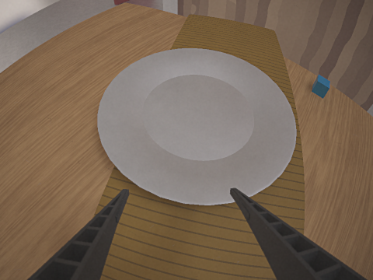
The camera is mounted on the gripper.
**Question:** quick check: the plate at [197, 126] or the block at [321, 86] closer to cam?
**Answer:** The plate is nearer.

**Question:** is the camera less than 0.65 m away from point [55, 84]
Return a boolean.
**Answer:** true

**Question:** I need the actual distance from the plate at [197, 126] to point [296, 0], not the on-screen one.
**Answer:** About 537 mm, straight-line.

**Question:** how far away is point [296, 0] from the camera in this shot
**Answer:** Somewhere near 443 mm.

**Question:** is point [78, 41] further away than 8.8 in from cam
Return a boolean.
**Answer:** true

